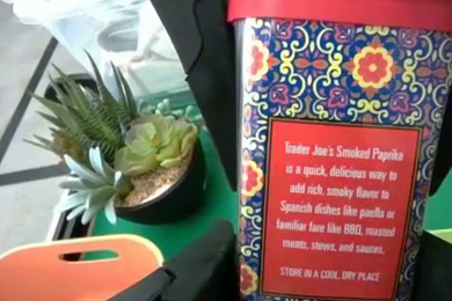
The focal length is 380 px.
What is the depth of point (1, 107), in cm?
194.0
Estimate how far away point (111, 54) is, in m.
0.367
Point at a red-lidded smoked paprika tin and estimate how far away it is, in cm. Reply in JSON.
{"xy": [347, 46], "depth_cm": 6.8}
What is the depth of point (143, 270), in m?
0.268
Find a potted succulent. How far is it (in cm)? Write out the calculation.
Pixel: (125, 144)
Opposite edges: (117, 68), (117, 220)
Span in the image = 220 - 68 = 152 px
Real span ≈ 12.5 cm
Depth = focal length · real span / span in the image = 380 · 12.5 / 152 = 31.2 cm
